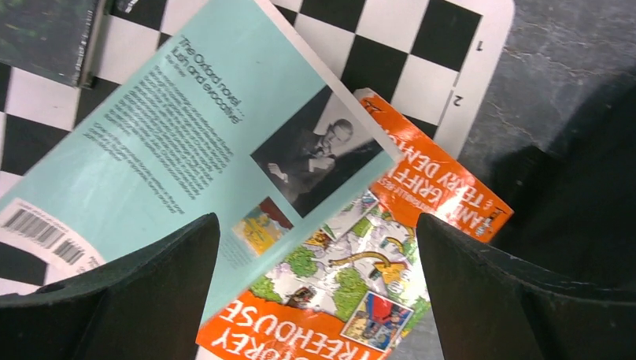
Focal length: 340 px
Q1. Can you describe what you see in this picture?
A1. A pale teal book lies face down, partly over an orange illustrated book, on top of a black-and-white checkered board on a dark surface, with two dark gripper fingers at the bottom.

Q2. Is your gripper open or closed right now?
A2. It's open.

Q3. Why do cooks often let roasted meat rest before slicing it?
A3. Resting helps the meat hold on to its juices when it's cut.

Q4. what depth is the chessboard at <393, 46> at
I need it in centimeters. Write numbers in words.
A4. Twenty-two centimetres.

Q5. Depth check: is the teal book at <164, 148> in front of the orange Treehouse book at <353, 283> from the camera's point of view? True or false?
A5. True.

